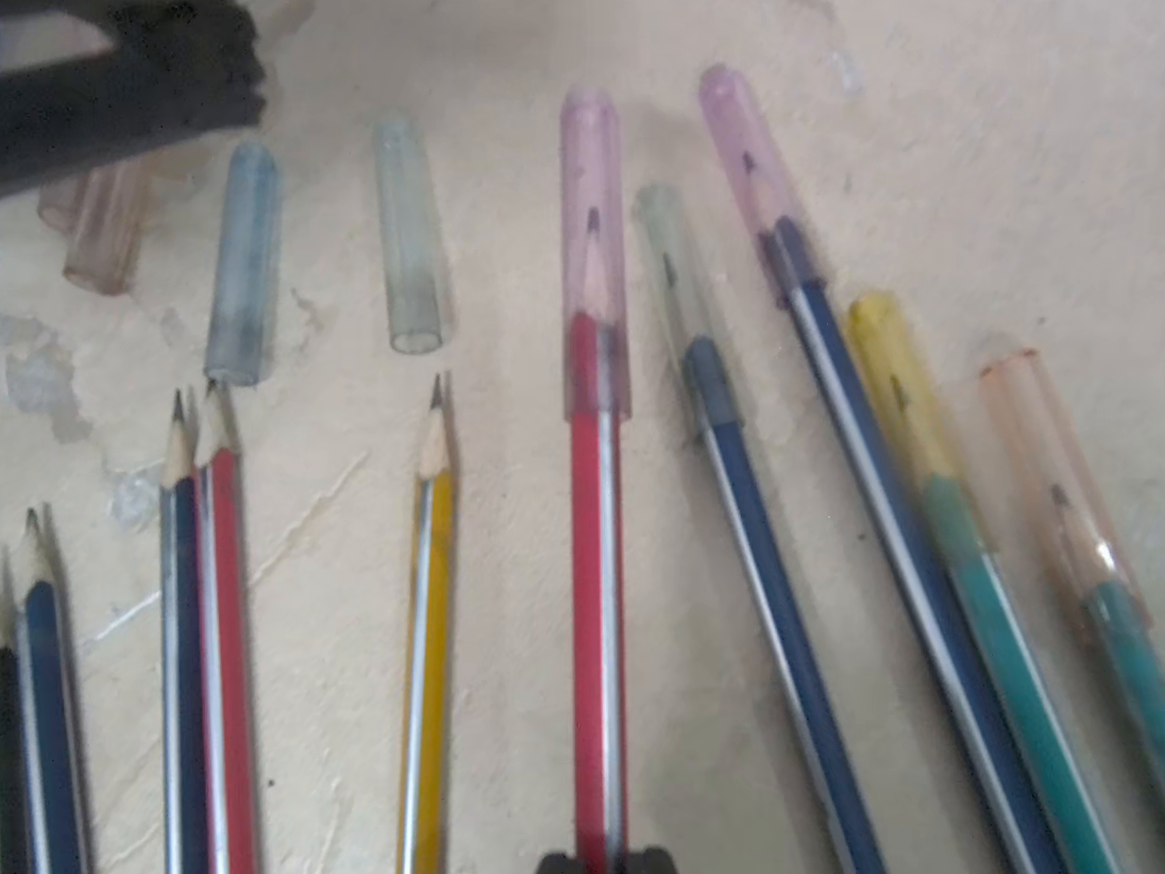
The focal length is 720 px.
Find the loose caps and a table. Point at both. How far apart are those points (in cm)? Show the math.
Loose caps: at (242, 262), depth ~ 14.7 cm
Table: at (1087, 31), depth ~ 14.3 cm
Difference across the image ~ 17.5 cm
Depth difference = 14.7 - 14.3 = 0.4 cm
Distance = sqrt(difference across the image**2 + depth difference**2) = sqrt(17.5**2 + 0.4**2) = 17.5 cm
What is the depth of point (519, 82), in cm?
15.4
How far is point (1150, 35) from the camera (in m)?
0.141
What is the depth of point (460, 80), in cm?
15.6
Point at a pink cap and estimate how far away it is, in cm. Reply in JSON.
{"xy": [593, 230], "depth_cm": 14.4}
